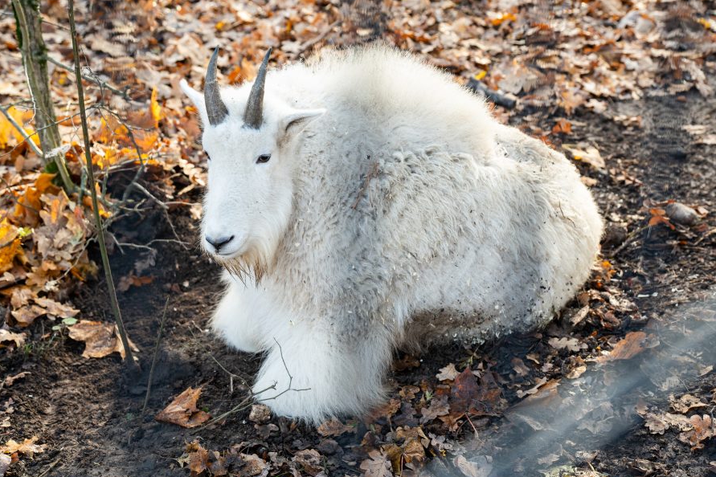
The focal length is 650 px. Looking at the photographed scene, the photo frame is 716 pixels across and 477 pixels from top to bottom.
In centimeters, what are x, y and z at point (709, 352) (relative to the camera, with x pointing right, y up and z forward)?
(223, -73, 411)

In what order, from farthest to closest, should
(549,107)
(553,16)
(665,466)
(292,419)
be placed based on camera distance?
(553,16) > (549,107) > (292,419) > (665,466)

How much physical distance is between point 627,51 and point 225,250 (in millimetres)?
6121

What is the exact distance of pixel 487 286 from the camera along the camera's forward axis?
439cm

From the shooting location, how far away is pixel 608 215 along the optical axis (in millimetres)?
5694

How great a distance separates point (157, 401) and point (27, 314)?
121 cm

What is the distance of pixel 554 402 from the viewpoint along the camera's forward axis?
13.2 ft

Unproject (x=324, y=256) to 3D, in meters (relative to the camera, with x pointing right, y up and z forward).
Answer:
(-0.22, -0.12, 4.17)

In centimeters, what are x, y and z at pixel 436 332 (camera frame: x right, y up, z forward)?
(54, -65, 449)

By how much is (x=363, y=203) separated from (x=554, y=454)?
187 centimetres

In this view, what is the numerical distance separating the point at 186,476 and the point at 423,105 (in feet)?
9.03

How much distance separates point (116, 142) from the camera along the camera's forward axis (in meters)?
5.81

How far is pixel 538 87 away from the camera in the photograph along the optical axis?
714 centimetres

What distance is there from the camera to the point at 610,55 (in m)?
7.76

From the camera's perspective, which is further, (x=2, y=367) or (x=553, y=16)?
(x=553, y=16)

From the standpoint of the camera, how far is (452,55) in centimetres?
759

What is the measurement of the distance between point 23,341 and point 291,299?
1.93 m

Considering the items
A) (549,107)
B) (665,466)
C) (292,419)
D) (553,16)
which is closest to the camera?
(665,466)

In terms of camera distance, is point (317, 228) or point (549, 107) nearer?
point (317, 228)

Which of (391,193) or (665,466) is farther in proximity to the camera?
(391,193)

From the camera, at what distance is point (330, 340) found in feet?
13.8

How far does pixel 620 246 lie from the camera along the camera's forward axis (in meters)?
5.36

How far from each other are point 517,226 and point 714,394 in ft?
5.04
